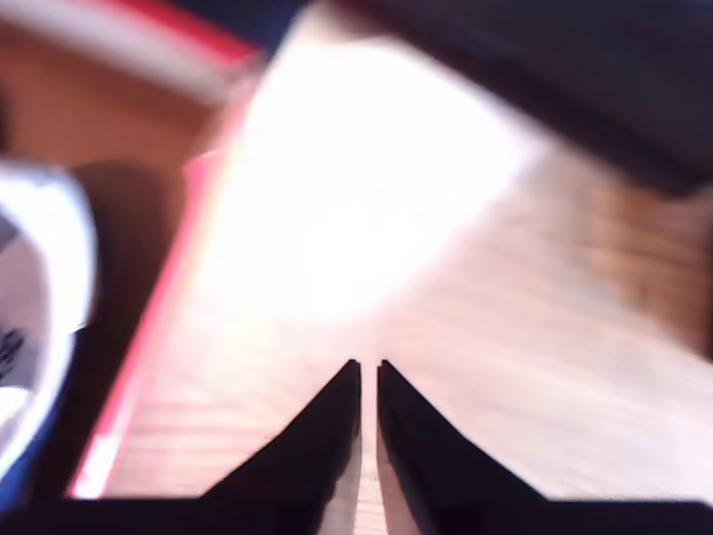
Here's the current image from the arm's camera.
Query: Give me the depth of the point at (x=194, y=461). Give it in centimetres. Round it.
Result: 30 cm
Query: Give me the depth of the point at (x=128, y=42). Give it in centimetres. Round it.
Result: 21 cm
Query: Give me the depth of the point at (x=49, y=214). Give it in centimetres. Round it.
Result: 23 cm
